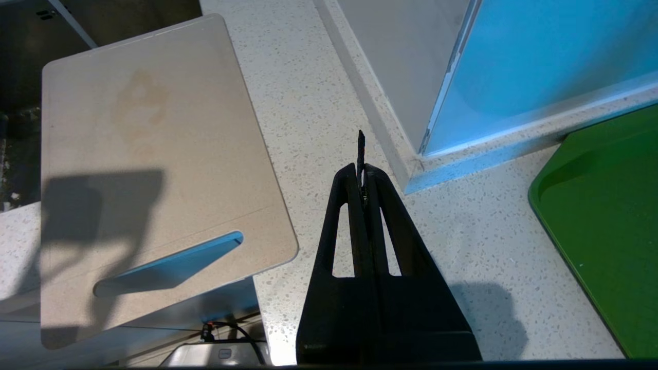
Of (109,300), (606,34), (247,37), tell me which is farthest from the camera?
(247,37)

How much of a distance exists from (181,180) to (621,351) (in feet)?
1.459

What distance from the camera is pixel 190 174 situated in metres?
0.364

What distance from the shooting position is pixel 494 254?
319mm

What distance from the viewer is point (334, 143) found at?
0.378 m

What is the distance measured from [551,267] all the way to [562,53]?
0.192m

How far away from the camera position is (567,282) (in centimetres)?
30.4

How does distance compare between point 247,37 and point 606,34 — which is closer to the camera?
point 606,34

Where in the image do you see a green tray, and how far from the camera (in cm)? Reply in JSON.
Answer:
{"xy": [606, 216], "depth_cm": 32.5}

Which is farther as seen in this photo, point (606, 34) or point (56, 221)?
point (56, 221)

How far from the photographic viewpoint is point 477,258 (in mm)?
318

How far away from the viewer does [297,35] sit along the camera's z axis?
461 mm

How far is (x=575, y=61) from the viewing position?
0.862 feet

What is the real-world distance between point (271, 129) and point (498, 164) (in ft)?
0.846

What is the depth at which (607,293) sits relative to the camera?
295mm

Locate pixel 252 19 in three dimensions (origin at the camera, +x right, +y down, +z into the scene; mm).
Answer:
(-115, -247, 486)

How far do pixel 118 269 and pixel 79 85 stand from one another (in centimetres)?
26.5

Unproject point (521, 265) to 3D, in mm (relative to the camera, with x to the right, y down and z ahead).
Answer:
(182, 76, 313)
